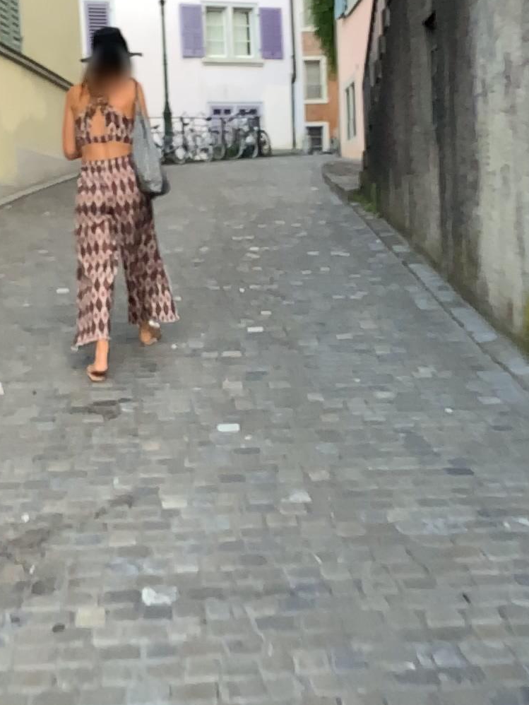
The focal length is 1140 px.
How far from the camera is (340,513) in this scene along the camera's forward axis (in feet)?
12.1

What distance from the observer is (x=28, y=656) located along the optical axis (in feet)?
9.09

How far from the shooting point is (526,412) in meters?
4.76

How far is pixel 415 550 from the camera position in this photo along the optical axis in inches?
134

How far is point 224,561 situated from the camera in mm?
3323

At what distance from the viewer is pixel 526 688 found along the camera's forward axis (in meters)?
2.63

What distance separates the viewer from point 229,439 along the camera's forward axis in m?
4.44

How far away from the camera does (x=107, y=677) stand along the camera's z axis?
8.79ft

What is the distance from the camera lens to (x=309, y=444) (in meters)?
4.38
